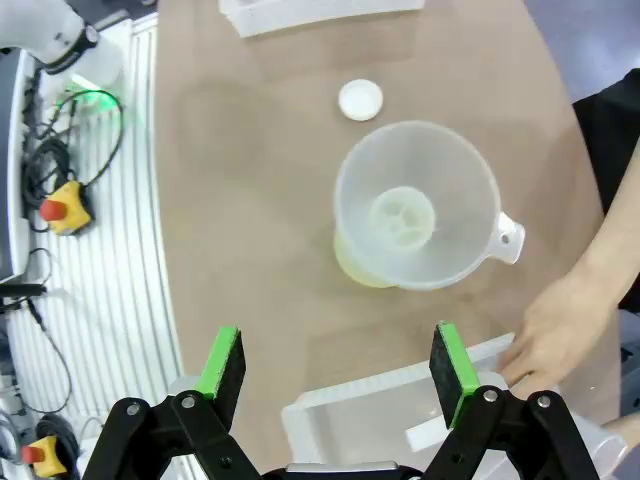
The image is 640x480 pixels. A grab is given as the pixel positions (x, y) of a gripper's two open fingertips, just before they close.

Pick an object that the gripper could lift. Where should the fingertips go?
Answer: [[330, 99], [391, 106]]

